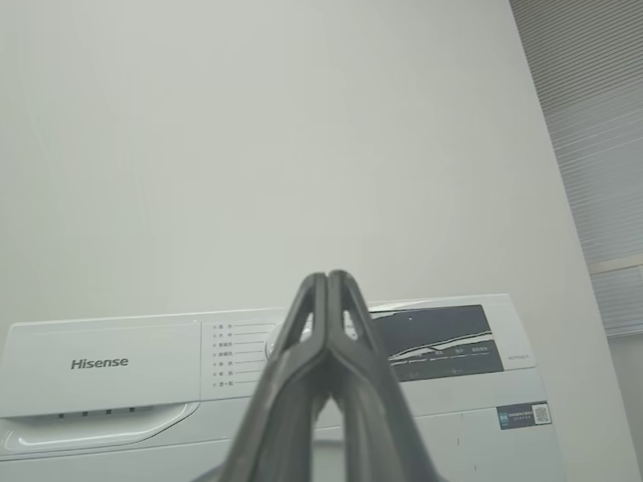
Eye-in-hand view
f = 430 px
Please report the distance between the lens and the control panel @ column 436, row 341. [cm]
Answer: 50.4 cm
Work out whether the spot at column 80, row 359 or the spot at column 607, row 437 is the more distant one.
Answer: The spot at column 607, row 437
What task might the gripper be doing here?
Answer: Perhaps operating the washing machine
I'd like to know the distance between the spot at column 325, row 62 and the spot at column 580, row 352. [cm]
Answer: 108.7 cm
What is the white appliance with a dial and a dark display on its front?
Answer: A washing machine
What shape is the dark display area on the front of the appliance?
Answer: Roughly rectangular
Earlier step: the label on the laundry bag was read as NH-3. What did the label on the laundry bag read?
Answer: NH-3
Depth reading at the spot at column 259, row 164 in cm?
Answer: 111.6 cm
